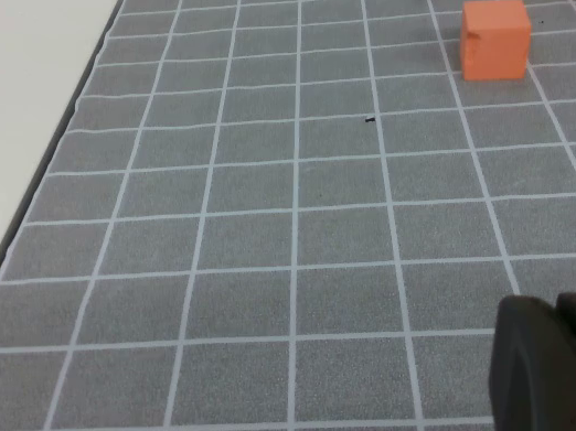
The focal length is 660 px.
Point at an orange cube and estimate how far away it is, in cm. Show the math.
Pixel: (494, 42)
Edges: (496, 0), (496, 79)
Apparent span = 79 - 0 = 79 px
Real span ~ 5.0 cm
Depth = focal length * real span / apparent span = 660 * 5.0 / 79 = 41.8 cm
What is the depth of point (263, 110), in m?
0.44
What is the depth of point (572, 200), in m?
0.34
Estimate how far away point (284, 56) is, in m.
0.48
